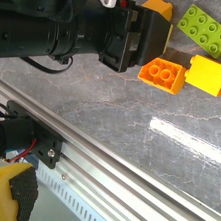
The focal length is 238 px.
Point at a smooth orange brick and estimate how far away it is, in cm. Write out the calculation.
Location: (211, 74)
Opposite edges: (203, 90), (215, 60)
Size in the image = √((215 − 203)² + (90 − 60)²) = 32 px
Physical size ≈ 3.3 cm
Depth = focal length × physical size ÷ size in the image = 238 × 3.3 ÷ 32 = 24.5 cm
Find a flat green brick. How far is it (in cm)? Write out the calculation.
Location: (206, 31)
Opposite edges: (196, 42), (214, 19)
Size in the image = √((214 − 196)² + (42 − 19)²) = 29 px
Physical size ≈ 3.1 cm
Depth = focal length × physical size ÷ size in the image = 238 × 3.1 ÷ 29 = 25.4 cm
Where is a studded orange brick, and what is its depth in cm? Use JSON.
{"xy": [162, 75], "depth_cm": 27.7}
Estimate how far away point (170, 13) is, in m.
0.29
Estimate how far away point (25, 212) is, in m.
0.09
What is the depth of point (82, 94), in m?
0.40
